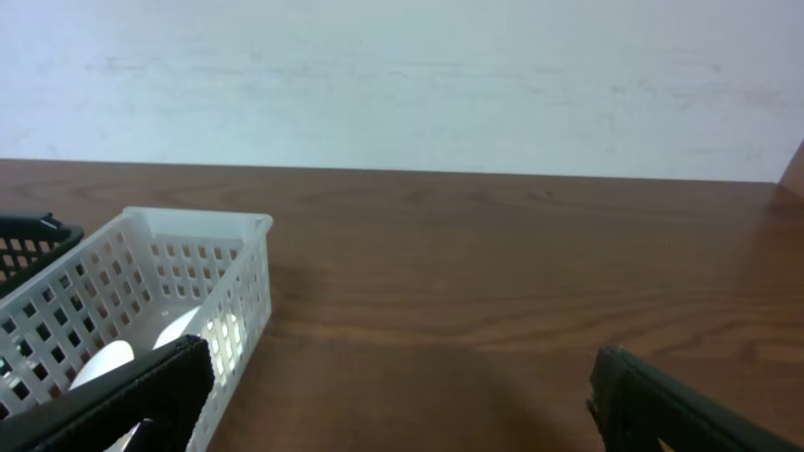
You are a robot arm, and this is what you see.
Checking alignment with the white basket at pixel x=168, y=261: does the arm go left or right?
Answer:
Left.
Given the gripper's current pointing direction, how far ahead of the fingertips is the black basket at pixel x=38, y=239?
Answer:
~0.199 m.
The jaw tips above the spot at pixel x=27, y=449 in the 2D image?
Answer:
Yes.
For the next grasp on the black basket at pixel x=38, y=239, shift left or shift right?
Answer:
Left.
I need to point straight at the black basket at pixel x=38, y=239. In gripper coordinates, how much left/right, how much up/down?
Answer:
Left 0.274 m and down 0.066 m.
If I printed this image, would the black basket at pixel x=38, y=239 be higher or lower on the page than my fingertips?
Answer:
Higher.
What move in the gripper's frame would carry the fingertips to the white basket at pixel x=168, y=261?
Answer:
Left 0.190 m, down 0.095 m and forward 0.217 m.
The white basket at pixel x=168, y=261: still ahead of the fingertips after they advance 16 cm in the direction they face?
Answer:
Yes.
